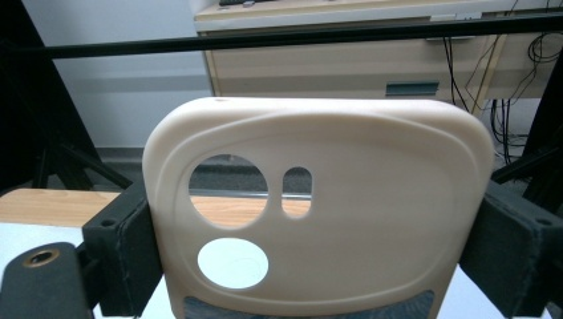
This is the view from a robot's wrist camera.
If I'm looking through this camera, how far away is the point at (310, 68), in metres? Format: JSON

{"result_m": 1.285}

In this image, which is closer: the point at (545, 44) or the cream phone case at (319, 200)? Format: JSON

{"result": "cream phone case at (319, 200)"}

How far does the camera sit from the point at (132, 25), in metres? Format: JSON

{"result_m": 1.238}

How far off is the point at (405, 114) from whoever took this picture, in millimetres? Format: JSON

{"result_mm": 60}

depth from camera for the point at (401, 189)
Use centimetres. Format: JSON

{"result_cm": 6.7}

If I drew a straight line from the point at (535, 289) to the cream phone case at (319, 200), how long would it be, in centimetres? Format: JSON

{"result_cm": 5.0}

